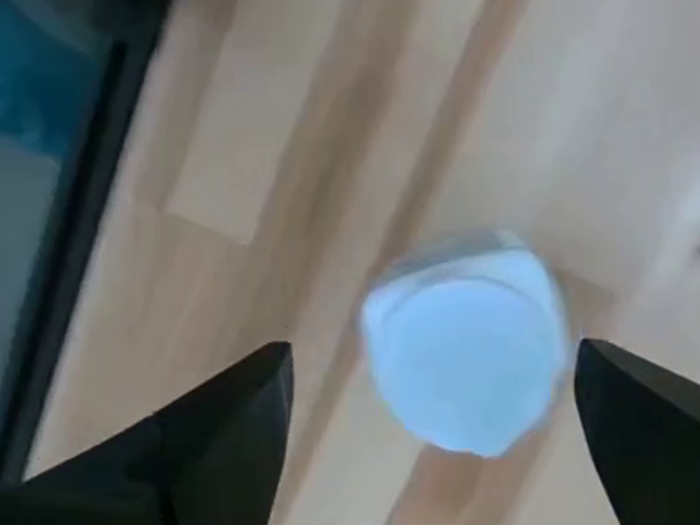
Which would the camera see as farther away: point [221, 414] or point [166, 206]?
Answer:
Point [166, 206].
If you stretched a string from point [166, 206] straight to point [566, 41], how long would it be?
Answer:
~5.8 inches.
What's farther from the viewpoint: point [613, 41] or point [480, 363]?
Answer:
Point [613, 41].
